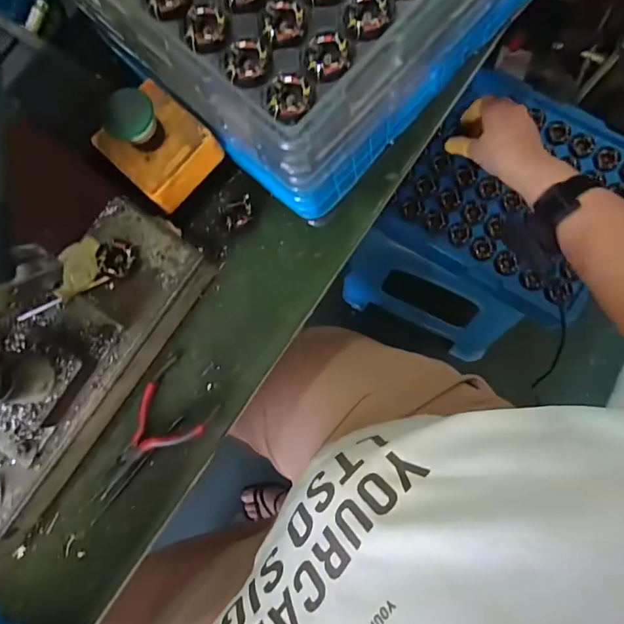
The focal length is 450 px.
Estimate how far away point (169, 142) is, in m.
0.325
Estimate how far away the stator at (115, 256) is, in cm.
35.6
